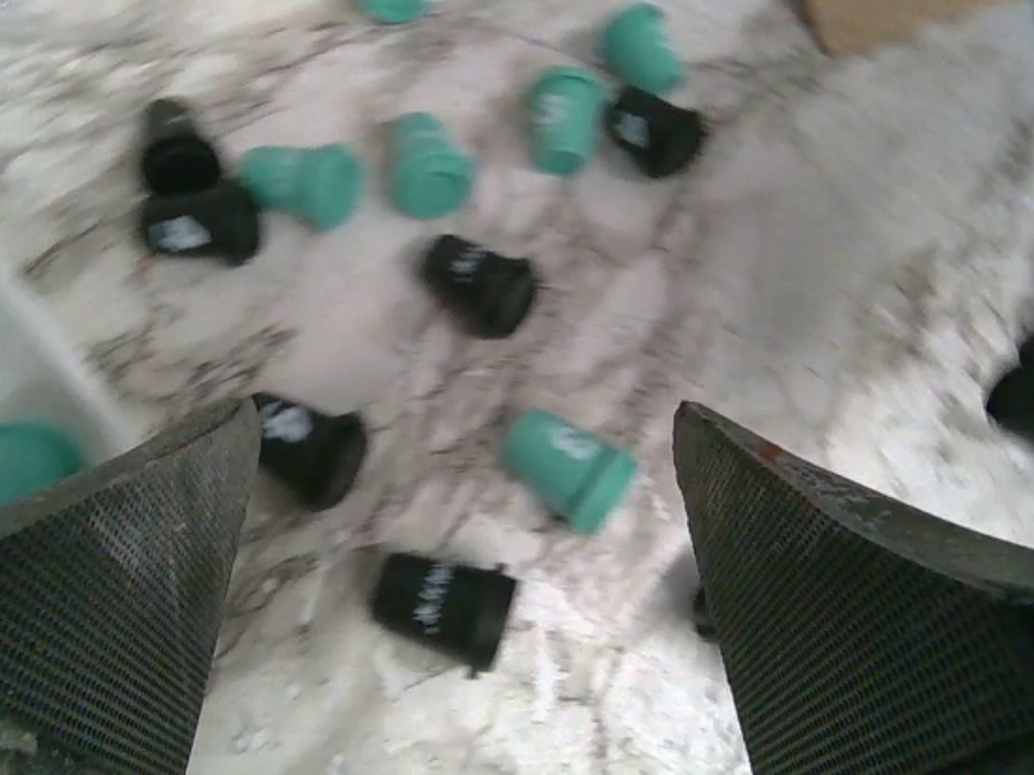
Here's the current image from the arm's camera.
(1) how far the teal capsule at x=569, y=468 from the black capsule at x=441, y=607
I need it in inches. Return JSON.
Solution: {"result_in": 2.5}
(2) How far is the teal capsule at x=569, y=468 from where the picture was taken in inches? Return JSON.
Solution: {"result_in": 9.9}
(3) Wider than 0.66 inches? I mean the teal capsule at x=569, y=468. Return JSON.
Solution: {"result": true}
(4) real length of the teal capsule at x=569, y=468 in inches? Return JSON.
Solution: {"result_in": 1.7}
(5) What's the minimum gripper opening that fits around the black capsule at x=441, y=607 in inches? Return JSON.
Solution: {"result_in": 1.0}
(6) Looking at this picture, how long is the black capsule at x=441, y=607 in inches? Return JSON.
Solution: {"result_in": 1.7}
